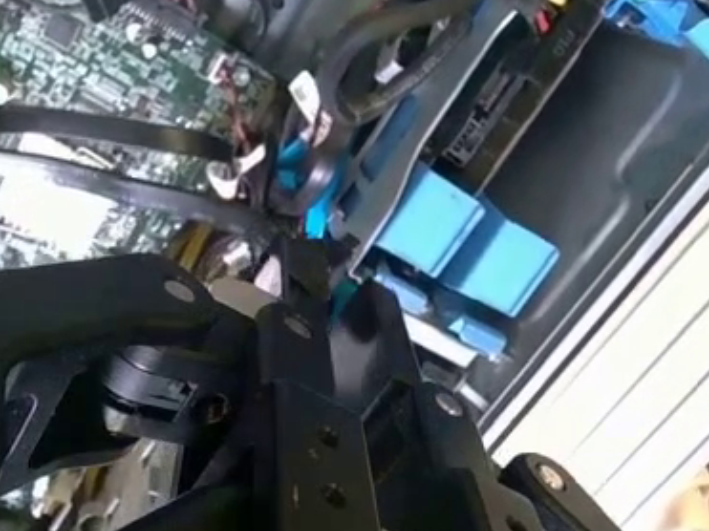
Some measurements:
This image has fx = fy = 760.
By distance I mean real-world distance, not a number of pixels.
(1) Distance of the point at 467,142 relative to the point at 201,6? A rough figure will do. Answer in a sentence.
Solution: The estimated distance from the point at 467,142 to the point at 201,6 is 149 millimeters.
(2) Distance of the point at 537,167 relative to the point at 203,170? A rough figure will do. Answer in a sentence.
Solution: The estimated distance from the point at 537,167 to the point at 203,170 is 144 millimeters.
(3) Distance of the point at 625,482 relative to the point at 623,163? A rough figure will do. Answer in a sentence.
Solution: The estimated distance from the point at 625,482 to the point at 623,163 is 320 millimeters.
(4) does the point at 165,346 sit closer to the lens than the point at 201,6 does
Solution: Yes
(5) Taking the point at 467,142 as the closer one, how much farther is the point at 203,170? A rough figure will do. Answer in a sentence.
Solution: The difference in camera distance, the point at 203,170 minus the point at 467,142, is 119 millimeters.
(6) So how far away from us is the point at 625,482 in this picture? A rough figure will do. Answer in a sentence.
Solution: From the viewpoint of this photo, the point at 625,482 is 508 millimeters away.
(7) Estimate the camera's range to the point at 537,167. A rough figure will do. Answer in a sentence.
Solution: The camera's distance to the point at 537,167 comes out to 297 millimeters.
(8) What's the distance from my viewpoint to the point at 623,163? A rough figure will do. Answer in a sentence.
Solution: The z-distance from the camera to the point at 623,163 is 259 millimeters.
